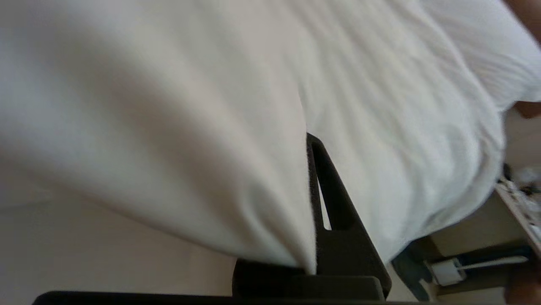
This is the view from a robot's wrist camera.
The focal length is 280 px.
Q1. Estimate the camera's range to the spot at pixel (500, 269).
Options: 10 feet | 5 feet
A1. 5 feet

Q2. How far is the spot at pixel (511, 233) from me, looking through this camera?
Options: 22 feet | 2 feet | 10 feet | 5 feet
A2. 5 feet

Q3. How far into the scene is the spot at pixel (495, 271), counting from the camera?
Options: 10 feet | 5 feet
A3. 5 feet

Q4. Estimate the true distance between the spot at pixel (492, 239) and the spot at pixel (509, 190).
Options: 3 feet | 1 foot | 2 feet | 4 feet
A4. 1 foot

